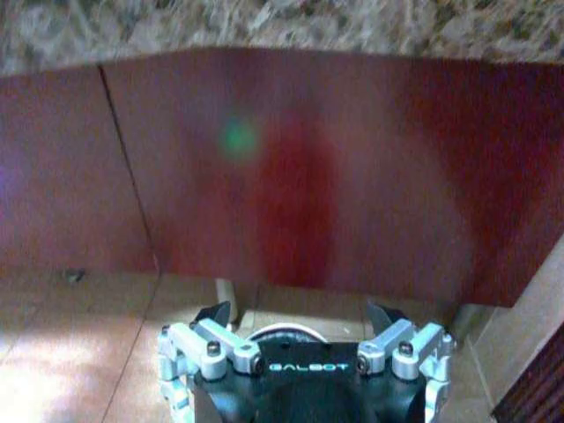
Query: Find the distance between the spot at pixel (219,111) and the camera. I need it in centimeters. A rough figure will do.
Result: approx. 43 cm
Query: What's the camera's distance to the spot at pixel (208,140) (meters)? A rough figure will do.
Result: approx. 0.46 m
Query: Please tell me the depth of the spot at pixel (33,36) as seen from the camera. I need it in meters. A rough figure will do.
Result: approx. 0.28 m
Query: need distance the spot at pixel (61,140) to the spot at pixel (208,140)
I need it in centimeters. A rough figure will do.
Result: approx. 26 cm
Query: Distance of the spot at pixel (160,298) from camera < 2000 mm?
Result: yes
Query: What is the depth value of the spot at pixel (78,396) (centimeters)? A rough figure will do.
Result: approx. 67 cm
